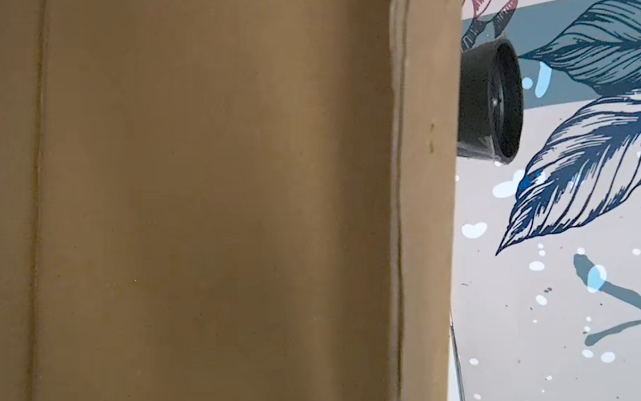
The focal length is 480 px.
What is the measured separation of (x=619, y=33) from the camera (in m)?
0.387

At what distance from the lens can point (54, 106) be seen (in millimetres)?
197

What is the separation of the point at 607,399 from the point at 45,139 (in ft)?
1.799

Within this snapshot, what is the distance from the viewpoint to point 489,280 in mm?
518

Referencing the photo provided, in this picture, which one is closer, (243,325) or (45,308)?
(243,325)

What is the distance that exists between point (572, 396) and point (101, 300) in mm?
514

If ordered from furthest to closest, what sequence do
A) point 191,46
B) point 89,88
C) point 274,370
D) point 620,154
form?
1. point 620,154
2. point 89,88
3. point 191,46
4. point 274,370

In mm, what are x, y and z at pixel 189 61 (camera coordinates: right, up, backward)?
(-39, 40, -163)

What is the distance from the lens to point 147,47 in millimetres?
174

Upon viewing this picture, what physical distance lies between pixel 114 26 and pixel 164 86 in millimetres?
32

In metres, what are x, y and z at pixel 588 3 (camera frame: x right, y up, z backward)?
(0.231, 0.158, -0.396)

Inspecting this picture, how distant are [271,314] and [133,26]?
0.342 ft

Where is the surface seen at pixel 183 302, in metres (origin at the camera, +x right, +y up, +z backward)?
(-0.041, -0.031, -0.158)

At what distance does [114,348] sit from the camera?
173 millimetres

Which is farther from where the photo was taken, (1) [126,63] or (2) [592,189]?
(2) [592,189]

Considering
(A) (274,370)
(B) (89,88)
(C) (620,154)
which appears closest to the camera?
(A) (274,370)

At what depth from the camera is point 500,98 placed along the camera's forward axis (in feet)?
0.875

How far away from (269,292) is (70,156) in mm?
97

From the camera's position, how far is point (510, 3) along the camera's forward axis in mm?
431

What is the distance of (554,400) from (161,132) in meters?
0.529

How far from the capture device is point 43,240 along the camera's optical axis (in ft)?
0.641

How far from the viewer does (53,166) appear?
0.196 metres

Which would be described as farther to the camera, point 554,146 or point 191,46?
point 554,146
